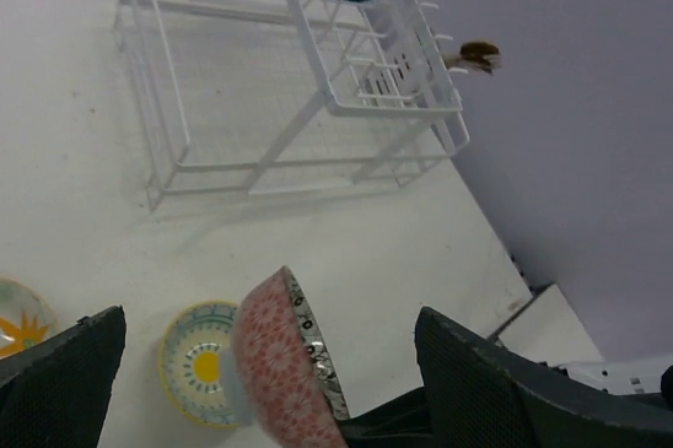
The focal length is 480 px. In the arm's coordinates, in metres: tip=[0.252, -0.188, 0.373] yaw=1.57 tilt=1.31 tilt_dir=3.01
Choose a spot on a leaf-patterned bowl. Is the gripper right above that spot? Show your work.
Leaf-patterned bowl: at (197, 335)
Going straight down, the gripper lands at: (103, 431)
Offset right in the picture ≈ 0.076 m
Offset up in the picture ≈ 0.097 m
Picture right, in the arm's axes = (cos(yaw), sin(yaw)) = (cos(1.57), sin(1.57)) = (0.001, 1.000)
Picture up, in the arm's axes = (-sin(yaw), cos(yaw)) = (-1.000, 0.001)
Move = offset right · picture right + offset up · picture up = 0.076 · (0.001, 1.000) + 0.097 · (-1.000, 0.001) = (-0.097, 0.076) m
New position = tip + move = (0.252, -0.188) + (-0.097, 0.076) = (0.155, -0.112) m
Distance to move = √((-0.097)² + 0.076²) = 0.123 m
Lined up (within 0.02 m)? 0.123 ≥ 0.02, so no
